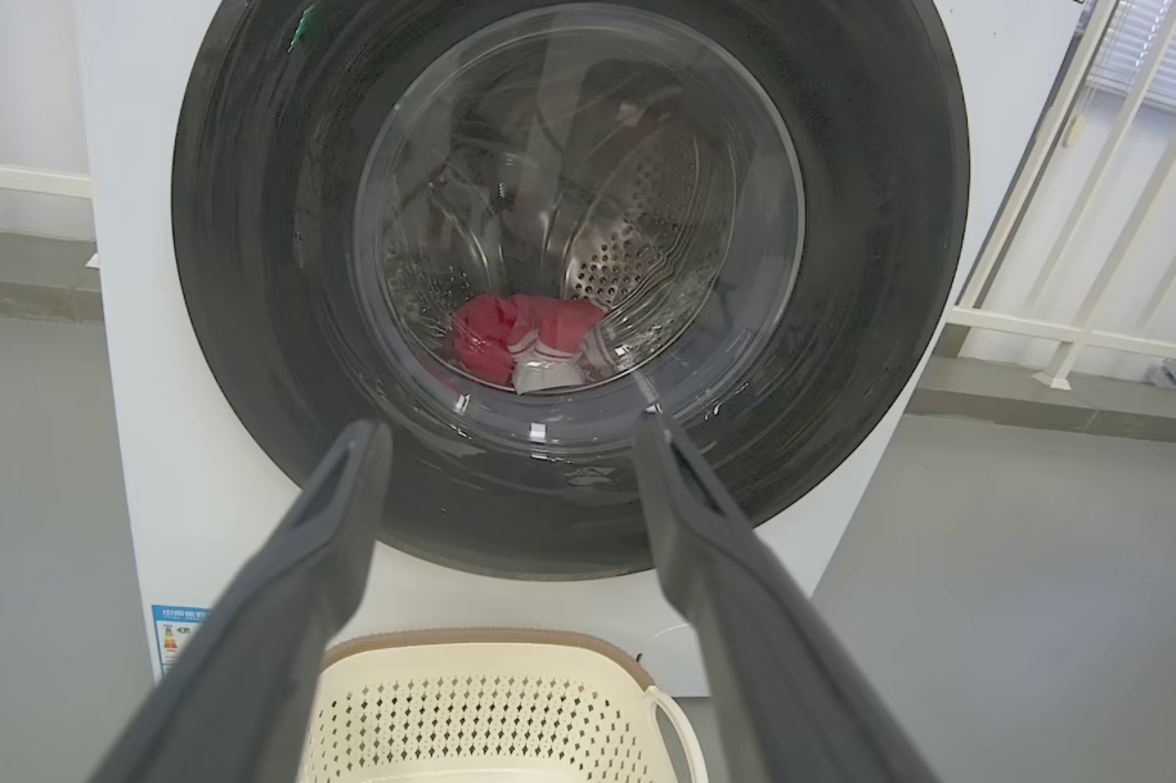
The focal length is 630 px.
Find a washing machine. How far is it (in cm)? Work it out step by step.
Pixel: (557, 140)
Edges: (103, 284), (959, 284)
Size in the image = 959 − 103 = 856 px
True size ≈ 53.4 cm
Distance from the camera = focal length × true size / size in the image = 630 × 53.4 / 856 = 39.3 cm
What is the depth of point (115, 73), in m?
0.324
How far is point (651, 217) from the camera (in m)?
0.478
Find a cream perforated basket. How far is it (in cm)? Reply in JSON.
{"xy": [471, 715], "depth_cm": 53.0}
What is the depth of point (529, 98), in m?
0.406
